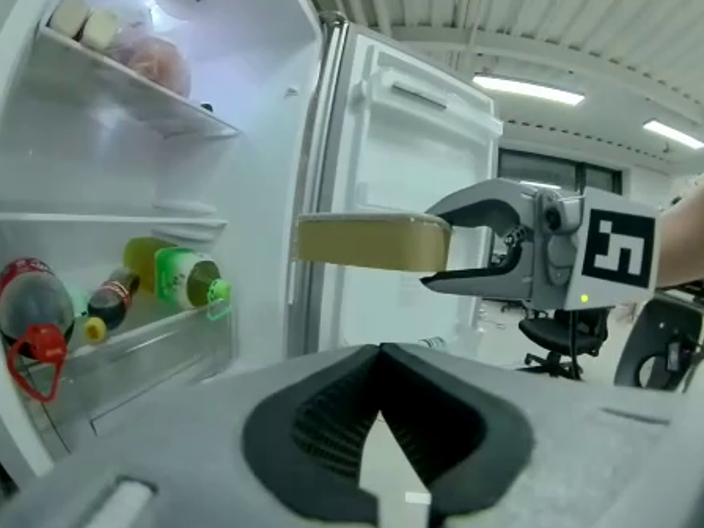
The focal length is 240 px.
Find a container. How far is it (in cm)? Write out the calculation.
Pixel: (368, 241)
Endpoints: (370, 267), (374, 211)
Apparent size = √((374 − 370)² + (267 − 211)²) = 56 px
Physical size ≈ 4.6 cm
Distance from the camera = focal length × physical size ÷ apparent size = 240 × 4.6 ÷ 56 = 19.7 cm
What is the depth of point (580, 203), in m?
0.15
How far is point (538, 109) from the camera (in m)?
2.58
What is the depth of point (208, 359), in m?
0.37
